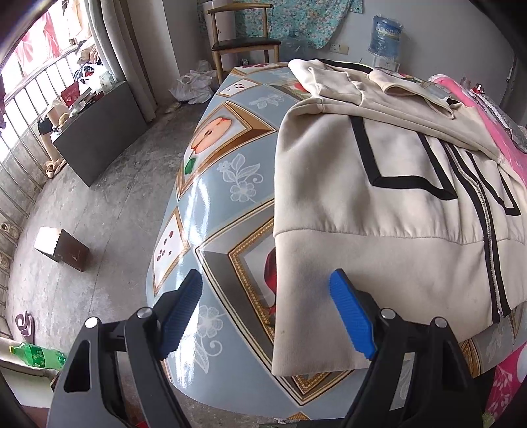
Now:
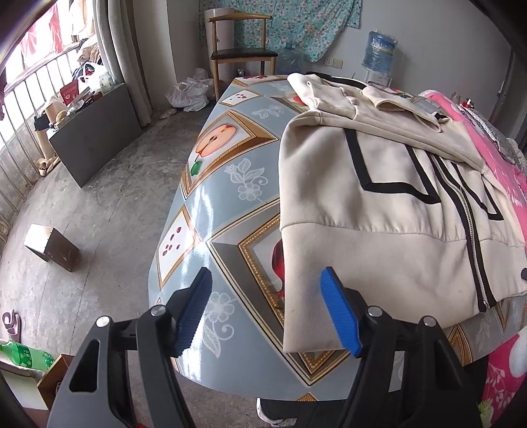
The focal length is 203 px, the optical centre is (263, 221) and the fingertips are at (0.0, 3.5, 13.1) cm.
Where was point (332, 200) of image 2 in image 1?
[334, 199]
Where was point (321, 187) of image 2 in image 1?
[322, 184]
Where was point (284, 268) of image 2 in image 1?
[276, 281]
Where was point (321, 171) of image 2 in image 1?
[323, 164]
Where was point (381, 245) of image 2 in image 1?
[389, 252]
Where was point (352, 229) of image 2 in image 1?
[357, 234]
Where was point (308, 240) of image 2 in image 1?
[303, 249]
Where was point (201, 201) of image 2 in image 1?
[193, 203]
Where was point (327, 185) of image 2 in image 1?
[329, 181]
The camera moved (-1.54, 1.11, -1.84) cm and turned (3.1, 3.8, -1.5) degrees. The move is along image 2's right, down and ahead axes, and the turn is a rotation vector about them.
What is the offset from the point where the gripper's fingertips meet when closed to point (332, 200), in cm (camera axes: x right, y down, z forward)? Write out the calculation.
Match in image 1: (334, 199)
Lens distortion: small
Without the rotation = (334, 199) rotated by (-3.1, -3.8, 1.5) degrees = (319, 212)
Shift in x = 319 - 332 = -13 px
Pixels from centre = 319 - 263 = 56 px
Depth = (focal length * move right - pixels from centre * move ahead) / shift = (203 * (-1.54) - 56 * (-1.84)) / (-13) = (-312.62 - (-103.04)) / (-13) = -209.58 / (-13) = 16.1 cm
Right of the camera: about 5.8 cm
Down from the camera: about -1.8 cm
Offset = (right, down, depth) - fingertips = (5.8, -1.8, 16.1) - (0.0, 3.5, 13.1) = (5.8, -5.3, 3.0) cm
Between the fingers? no
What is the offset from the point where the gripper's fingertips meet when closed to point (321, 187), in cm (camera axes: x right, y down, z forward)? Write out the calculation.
Match in image 1: (322, 184)
Lens distortion: small
Without the rotation = (322, 184) rotated by (-3.1, -3.8, 1.5) degrees = (308, 197)
Shift in x = 308 - 321 = -13 px
Pixels from centre = 308 - 263 = 45 px
Depth = (focal length * move right - pixels from centre * move ahead) / shift = (203 * (-1.54) - 45 * (-1.84)) / (-13) = (-312.62 - (-82.8)) / (-13) = -229.82 / (-13) = 17.7 cm
Right of the camera: about 5.3 cm
Down from the camera: about -3.1 cm
Offset = (right, down, depth) - fingertips = (5.3, -3.1, 17.7) - (0.0, 3.5, 13.1) = (5.3, -6.6, 4.6) cm
Between the fingers? no
